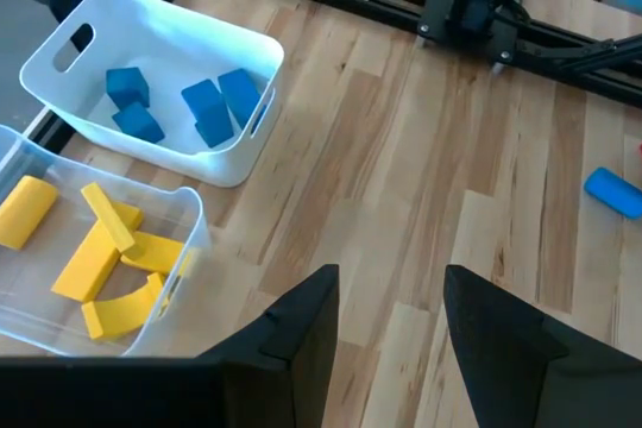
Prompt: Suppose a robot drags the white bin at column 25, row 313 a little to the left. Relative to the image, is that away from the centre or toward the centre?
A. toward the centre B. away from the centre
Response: B

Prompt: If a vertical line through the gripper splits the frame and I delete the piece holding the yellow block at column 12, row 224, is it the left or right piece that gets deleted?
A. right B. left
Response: B

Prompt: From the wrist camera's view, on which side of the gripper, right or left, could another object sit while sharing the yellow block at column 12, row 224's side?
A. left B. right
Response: A

